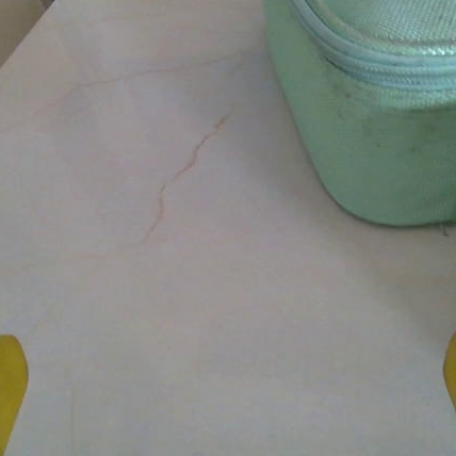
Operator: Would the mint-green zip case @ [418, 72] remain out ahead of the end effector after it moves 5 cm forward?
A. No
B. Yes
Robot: B
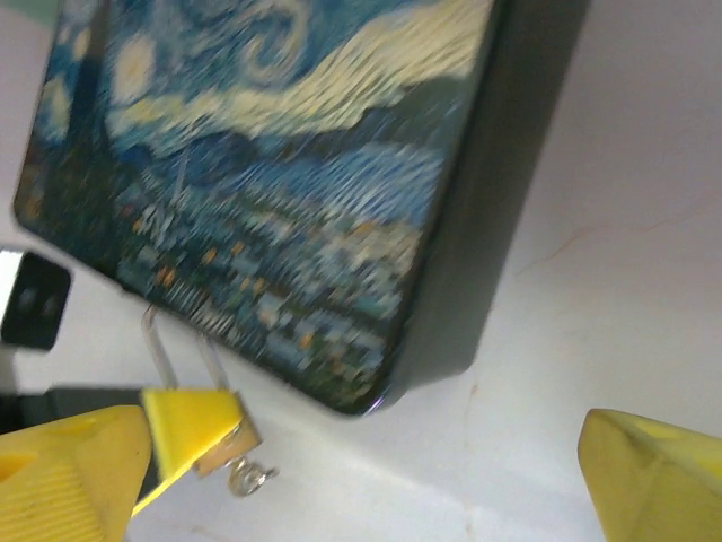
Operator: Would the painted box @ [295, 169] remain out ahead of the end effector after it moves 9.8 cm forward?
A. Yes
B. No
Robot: B
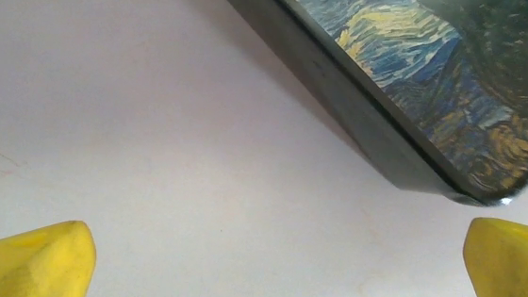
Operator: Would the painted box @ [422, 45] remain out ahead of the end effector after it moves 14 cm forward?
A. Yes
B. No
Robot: B
